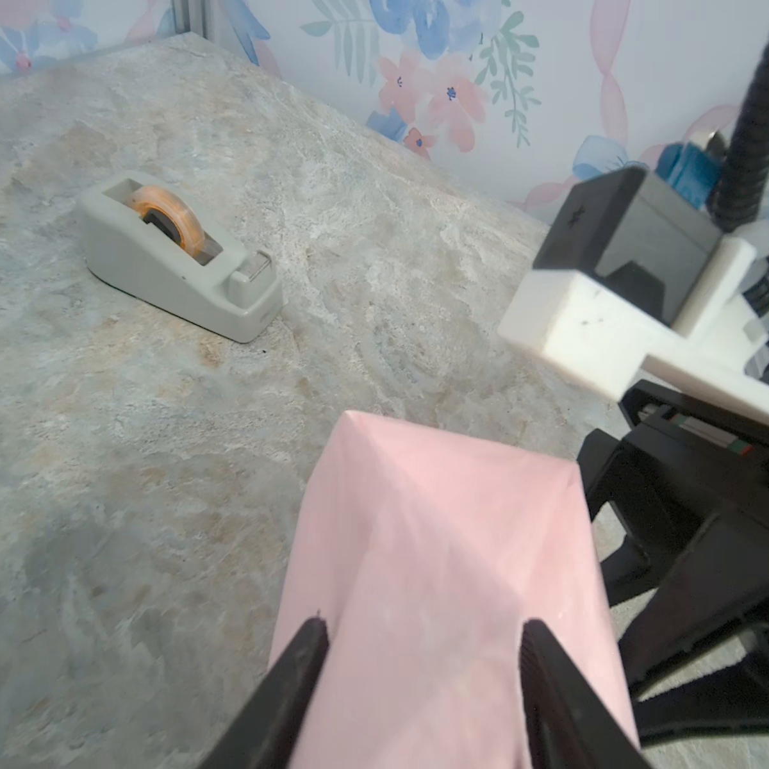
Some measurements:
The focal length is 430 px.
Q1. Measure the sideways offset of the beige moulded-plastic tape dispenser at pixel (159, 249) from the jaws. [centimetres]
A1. 16.2 centimetres left, roughly.

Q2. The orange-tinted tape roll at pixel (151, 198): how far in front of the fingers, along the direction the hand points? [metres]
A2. I'd say 0.223 metres.

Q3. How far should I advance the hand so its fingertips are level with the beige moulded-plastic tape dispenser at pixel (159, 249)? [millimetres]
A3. The beige moulded-plastic tape dispenser at pixel (159, 249): 214 millimetres.

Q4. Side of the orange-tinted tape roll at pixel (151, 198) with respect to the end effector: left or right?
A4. It's left for the orange-tinted tape roll at pixel (151, 198).

